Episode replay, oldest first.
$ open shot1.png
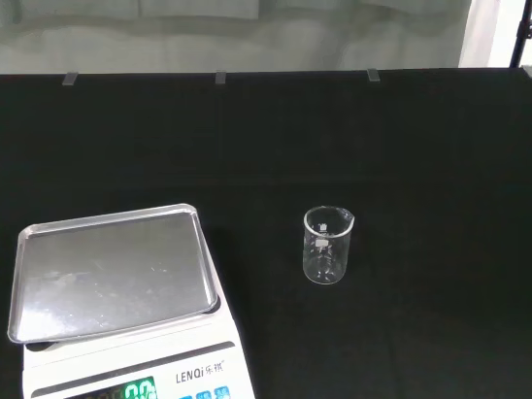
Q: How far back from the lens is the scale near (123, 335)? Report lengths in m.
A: 0.534 meters
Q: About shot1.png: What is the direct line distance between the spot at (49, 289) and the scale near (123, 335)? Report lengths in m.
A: 0.090 meters
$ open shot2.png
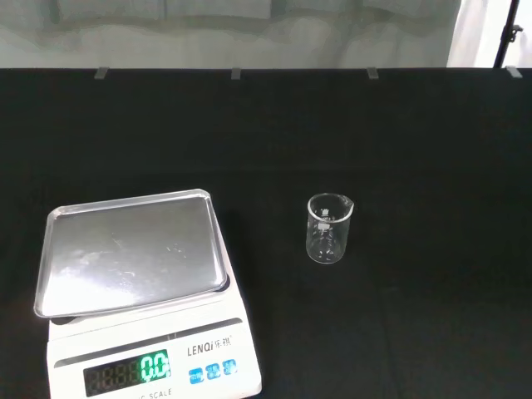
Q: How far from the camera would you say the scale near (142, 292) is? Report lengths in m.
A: 0.513 meters
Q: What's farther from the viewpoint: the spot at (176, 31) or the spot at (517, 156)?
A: the spot at (176, 31)
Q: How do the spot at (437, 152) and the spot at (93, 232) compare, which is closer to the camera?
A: the spot at (93, 232)
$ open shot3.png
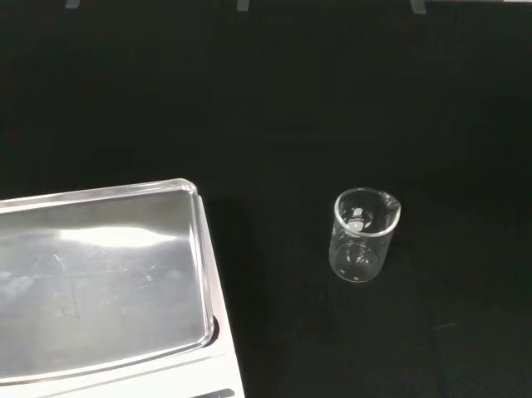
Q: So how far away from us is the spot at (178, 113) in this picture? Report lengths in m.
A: 0.620 meters
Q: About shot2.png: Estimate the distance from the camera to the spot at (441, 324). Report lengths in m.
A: 0.572 meters
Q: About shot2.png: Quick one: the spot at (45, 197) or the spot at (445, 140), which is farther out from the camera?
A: the spot at (445, 140)
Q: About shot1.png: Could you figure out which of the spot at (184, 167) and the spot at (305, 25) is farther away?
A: the spot at (305, 25)
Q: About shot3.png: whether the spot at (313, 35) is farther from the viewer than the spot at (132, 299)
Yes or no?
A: yes
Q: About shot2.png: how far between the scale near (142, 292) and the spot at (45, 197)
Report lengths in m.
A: 0.298 meters
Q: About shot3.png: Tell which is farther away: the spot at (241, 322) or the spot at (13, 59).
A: the spot at (13, 59)
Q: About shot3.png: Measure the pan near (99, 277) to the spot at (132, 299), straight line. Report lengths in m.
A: 0.033 meters
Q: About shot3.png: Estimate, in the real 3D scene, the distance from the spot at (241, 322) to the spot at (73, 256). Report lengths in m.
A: 0.148 meters
